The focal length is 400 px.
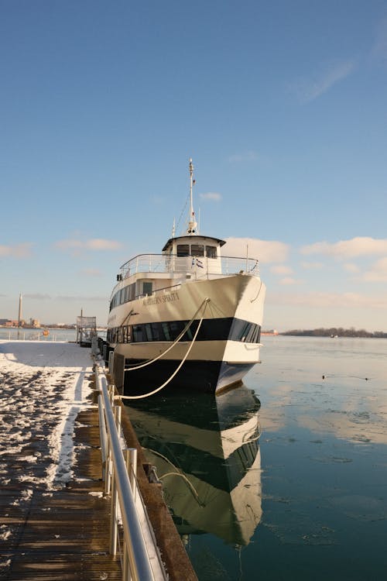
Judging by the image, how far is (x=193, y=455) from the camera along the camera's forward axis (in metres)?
9.92

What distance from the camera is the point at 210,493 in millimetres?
7523

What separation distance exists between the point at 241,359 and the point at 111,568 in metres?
14.6

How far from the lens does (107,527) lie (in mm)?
3846

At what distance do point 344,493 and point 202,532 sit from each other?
3243 mm

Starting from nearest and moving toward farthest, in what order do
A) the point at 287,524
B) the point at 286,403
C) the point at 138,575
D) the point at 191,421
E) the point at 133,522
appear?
the point at 138,575 < the point at 133,522 < the point at 287,524 < the point at 191,421 < the point at 286,403

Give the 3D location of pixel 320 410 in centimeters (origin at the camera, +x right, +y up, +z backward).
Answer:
(512, -484, -1597)

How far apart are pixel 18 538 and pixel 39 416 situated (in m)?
5.11

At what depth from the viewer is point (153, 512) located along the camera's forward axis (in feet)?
13.8

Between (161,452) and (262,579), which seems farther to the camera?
(161,452)

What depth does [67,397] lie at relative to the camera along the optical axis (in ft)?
35.0

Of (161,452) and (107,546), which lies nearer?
(107,546)

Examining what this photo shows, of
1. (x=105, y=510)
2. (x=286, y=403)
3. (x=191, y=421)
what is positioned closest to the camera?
(x=105, y=510)

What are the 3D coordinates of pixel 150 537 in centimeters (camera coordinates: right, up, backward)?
(-39, -222, -358)

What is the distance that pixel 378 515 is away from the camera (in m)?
6.70

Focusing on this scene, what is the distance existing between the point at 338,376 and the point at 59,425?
82.3 feet

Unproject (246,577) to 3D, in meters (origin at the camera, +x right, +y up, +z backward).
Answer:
(0.65, -3.51, -4.86)

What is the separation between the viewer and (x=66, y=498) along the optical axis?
449 cm

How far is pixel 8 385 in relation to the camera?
12703 millimetres

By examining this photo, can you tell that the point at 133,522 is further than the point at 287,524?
No

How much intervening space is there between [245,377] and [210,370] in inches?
492

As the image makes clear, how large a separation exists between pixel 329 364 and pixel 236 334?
26797 millimetres

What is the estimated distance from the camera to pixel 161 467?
8.88 m
